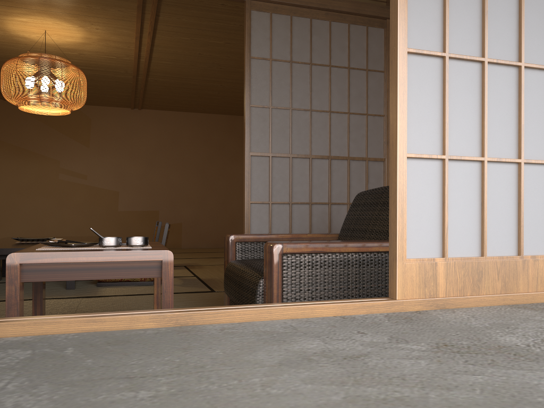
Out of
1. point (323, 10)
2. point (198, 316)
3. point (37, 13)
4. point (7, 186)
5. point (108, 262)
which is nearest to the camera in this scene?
point (198, 316)

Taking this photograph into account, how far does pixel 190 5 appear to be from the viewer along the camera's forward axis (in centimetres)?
422

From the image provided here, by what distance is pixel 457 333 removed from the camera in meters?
1.02

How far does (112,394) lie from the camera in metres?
0.67

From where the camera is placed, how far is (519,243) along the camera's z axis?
1.40 metres

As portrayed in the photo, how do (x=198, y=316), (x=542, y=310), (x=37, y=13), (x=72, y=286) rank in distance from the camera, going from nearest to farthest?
(x=198, y=316) → (x=542, y=310) → (x=72, y=286) → (x=37, y=13)

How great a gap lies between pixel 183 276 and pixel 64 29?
278 cm

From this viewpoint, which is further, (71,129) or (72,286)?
(71,129)

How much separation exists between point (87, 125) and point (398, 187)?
785 cm

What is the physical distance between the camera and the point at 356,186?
3.67 m

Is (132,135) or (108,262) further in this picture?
(132,135)

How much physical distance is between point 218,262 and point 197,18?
9.91ft

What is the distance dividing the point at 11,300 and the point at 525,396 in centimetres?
150

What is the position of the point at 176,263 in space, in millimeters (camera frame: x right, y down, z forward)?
(-1222, 638, 6036)

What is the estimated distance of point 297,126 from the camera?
11.9ft

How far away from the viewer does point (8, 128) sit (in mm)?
7760

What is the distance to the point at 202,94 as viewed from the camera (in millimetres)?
7340

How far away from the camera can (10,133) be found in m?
7.77

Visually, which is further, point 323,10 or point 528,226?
point 528,226

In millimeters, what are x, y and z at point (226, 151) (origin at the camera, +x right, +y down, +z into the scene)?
(-854, -1170, 8851)

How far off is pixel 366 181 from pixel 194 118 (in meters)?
6.14

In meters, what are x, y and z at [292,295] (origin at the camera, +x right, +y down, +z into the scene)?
(0.07, 0.30, 1.70)

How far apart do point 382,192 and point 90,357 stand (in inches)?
68.2
